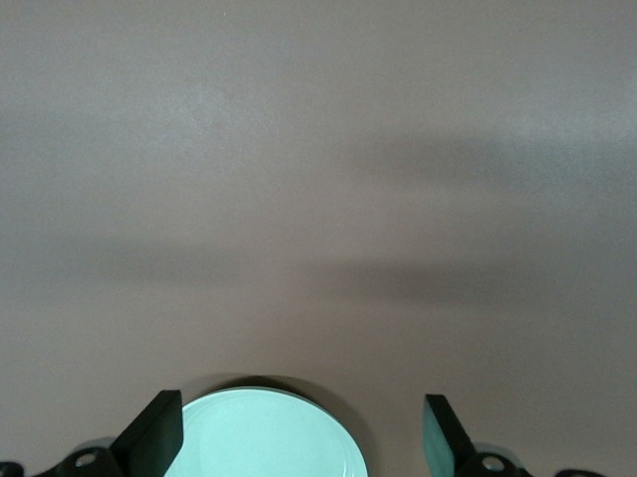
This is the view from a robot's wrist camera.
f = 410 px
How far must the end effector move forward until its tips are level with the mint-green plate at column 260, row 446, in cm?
20.8 cm
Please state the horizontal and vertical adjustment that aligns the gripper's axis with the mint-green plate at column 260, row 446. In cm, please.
5.4 cm left / 13.4 cm down
